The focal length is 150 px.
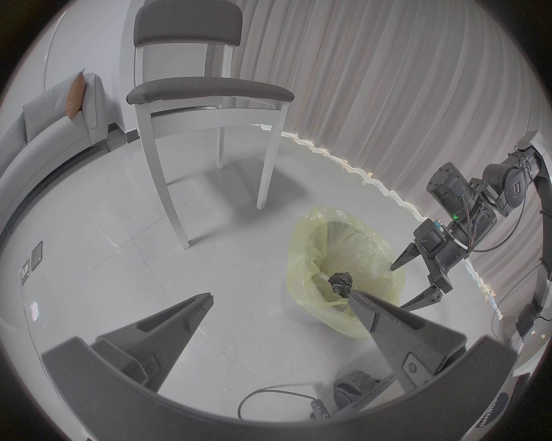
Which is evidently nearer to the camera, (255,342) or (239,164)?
(255,342)

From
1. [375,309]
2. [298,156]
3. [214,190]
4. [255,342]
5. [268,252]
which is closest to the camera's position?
[375,309]

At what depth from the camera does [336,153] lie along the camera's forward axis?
1.240 meters

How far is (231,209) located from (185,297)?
36.7 cm

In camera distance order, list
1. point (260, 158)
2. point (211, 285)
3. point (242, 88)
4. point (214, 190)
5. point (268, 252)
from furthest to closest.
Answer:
point (260, 158)
point (214, 190)
point (268, 252)
point (211, 285)
point (242, 88)

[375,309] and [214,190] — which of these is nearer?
[375,309]

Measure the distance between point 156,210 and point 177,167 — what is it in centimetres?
33.6

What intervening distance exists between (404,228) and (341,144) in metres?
0.858

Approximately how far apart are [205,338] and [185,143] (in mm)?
1182

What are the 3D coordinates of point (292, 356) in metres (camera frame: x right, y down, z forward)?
(0.042, 0.363, 0.312)

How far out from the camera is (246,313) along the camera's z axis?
368 mm

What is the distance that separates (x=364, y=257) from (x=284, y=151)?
104.1 cm

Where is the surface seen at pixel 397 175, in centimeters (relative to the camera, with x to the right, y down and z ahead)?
(102.1, -38.8, 101.2)

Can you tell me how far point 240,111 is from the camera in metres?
0.282

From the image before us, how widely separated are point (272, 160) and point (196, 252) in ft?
1.285

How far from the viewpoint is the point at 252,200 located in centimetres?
66.2

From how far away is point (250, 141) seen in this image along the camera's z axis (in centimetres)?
112.7

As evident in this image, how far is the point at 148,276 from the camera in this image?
353mm

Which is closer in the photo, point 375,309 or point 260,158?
point 375,309

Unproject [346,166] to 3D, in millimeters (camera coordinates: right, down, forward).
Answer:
(640, -507, 1241)

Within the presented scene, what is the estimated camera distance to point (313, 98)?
1056 mm

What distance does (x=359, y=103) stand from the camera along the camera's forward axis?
0.886 meters

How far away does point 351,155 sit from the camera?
1.169 meters
